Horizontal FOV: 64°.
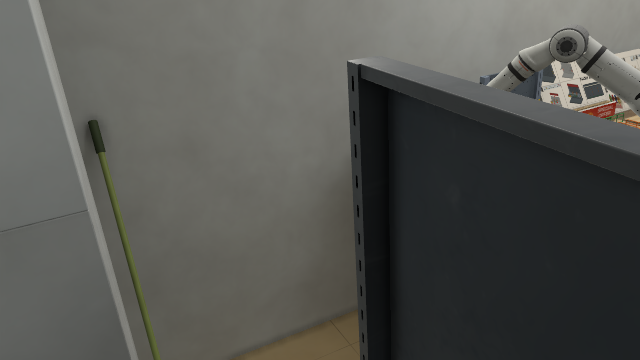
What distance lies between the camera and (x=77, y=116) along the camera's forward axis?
1.683 m

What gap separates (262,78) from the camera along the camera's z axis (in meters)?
1.929

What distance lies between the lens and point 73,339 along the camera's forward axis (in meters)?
0.659

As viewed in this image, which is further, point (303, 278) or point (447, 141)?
point (303, 278)

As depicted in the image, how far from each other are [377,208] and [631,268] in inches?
15.61

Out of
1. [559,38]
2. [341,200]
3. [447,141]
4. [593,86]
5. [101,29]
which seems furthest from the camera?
[593,86]

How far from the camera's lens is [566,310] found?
1.686ft

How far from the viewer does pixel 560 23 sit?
8.324ft

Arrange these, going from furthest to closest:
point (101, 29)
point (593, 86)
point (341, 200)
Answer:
point (593, 86) → point (341, 200) → point (101, 29)

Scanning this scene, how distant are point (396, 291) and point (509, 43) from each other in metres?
1.946

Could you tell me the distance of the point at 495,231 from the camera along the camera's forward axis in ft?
1.916

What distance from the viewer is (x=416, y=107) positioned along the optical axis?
2.194 feet

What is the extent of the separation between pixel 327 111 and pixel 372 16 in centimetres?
41.5

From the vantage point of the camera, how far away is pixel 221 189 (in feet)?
6.594

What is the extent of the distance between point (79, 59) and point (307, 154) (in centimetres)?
91.2

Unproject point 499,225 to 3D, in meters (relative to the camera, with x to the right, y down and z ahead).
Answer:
(0.200, 0.051, 0.576)

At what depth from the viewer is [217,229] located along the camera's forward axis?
2.063 m

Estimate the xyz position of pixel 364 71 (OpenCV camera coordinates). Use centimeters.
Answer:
(5.9, -14.4, 68.5)

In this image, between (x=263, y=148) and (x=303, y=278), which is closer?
(x=263, y=148)

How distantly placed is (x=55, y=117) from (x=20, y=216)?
0.397 ft

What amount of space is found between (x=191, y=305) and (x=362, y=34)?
1.306 meters

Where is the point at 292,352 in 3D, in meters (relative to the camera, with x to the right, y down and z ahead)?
(-0.125, 0.781, 2.334)

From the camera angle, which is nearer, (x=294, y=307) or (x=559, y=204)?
(x=559, y=204)
